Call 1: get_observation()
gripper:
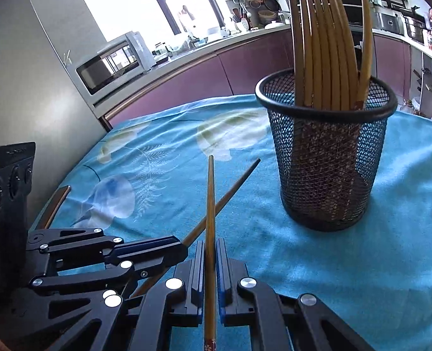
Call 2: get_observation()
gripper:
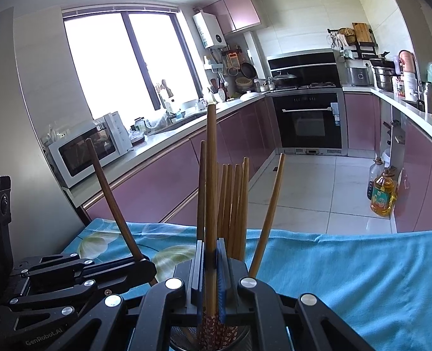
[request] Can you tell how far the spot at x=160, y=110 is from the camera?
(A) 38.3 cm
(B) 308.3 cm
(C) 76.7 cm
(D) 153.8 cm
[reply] (D)
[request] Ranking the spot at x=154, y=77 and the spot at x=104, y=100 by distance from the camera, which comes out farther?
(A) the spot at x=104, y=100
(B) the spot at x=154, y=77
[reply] (B)
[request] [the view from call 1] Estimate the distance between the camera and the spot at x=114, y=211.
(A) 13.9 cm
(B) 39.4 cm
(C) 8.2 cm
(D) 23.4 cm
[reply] (D)
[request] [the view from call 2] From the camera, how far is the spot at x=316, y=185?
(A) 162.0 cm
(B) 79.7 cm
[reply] (A)
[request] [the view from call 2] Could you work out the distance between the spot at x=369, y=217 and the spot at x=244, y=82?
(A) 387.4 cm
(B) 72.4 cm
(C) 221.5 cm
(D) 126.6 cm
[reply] (C)
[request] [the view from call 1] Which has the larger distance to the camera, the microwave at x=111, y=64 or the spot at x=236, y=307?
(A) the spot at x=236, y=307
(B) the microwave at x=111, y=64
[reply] (B)
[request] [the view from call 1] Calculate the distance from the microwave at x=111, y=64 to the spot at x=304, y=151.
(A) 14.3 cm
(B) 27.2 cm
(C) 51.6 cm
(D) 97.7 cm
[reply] (D)
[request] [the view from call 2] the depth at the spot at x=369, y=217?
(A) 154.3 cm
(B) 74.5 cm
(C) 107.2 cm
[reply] (C)
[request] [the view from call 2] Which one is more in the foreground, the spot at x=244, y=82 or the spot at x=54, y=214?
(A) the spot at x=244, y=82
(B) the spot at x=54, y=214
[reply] (B)
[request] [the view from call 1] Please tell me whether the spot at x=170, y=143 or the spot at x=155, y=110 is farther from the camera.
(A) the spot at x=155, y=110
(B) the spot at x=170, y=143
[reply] (A)
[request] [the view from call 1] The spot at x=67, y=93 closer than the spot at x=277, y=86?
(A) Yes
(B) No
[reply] (B)
